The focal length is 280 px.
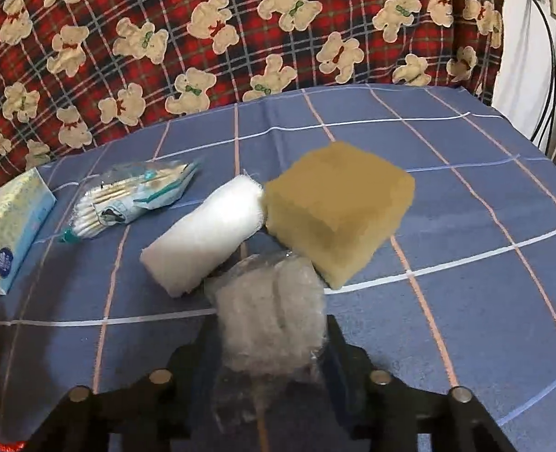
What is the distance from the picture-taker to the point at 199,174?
0.767 ft

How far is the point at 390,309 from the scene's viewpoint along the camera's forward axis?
129 mm

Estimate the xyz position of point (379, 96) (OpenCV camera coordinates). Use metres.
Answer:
(0.130, -0.169, 0.321)

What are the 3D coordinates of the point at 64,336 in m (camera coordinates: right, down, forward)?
(-0.137, 0.068, 0.133)

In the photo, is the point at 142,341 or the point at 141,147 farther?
the point at 141,147

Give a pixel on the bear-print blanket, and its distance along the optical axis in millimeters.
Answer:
[173, 25], 263 millimeters

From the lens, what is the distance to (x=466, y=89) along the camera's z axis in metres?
0.336

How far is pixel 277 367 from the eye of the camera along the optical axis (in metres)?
0.102

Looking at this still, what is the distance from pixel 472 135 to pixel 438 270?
200 millimetres

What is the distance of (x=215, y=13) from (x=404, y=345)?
37.1 cm

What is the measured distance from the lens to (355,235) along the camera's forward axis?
0.118 m

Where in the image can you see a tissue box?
(9, 237)

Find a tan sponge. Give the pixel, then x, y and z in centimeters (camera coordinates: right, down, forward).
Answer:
[338,205], at (2.8, -1.0, 12.7)

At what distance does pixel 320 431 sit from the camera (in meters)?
0.093

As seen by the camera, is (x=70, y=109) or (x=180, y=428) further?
(x=70, y=109)

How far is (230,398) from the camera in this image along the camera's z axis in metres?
0.102

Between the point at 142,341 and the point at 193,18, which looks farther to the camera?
the point at 193,18

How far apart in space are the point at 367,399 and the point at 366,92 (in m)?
0.360

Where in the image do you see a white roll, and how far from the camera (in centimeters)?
(203, 234), 14.3 centimeters

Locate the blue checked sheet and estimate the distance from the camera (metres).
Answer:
(495, 191), 0.179 metres

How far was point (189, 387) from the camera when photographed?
0.069m

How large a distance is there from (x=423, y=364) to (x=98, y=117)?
443 mm
